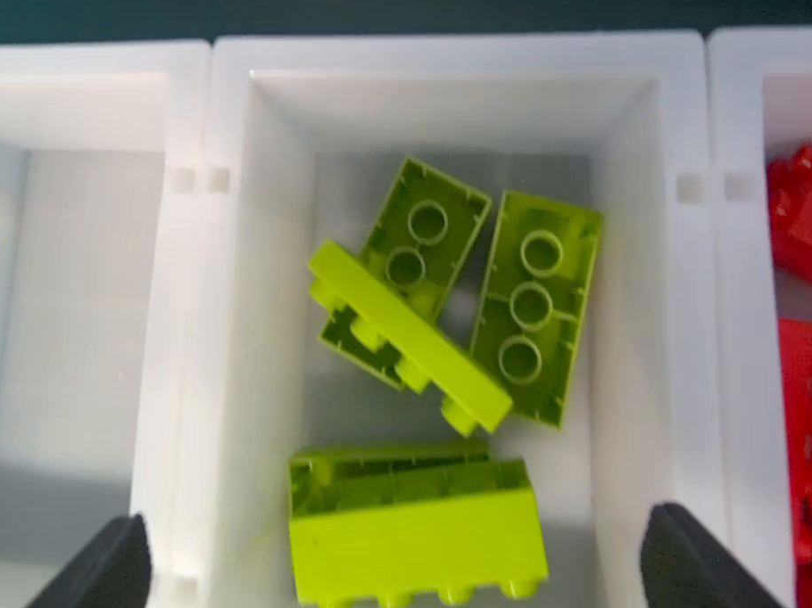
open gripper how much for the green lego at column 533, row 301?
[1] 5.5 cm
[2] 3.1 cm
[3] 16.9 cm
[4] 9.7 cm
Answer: [2] 3.1 cm
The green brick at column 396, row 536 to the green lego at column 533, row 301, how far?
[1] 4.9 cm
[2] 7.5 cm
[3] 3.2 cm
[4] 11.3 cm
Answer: [2] 7.5 cm
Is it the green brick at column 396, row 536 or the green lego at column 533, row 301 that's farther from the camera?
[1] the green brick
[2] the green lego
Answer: [2] the green lego
